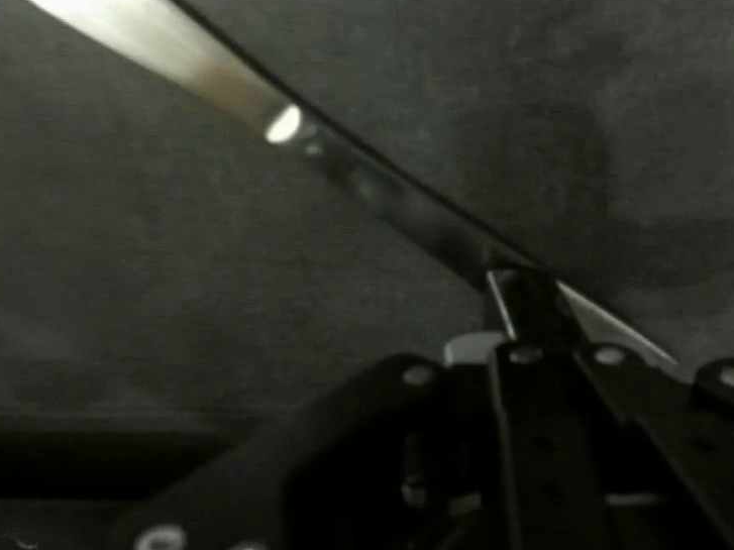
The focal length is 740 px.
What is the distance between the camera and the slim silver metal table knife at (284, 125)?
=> 15.0 cm.
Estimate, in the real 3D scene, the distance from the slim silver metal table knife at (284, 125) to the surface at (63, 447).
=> 14.6 cm.
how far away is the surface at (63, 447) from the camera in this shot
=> 23.9 cm.
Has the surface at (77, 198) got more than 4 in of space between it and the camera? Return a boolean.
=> True
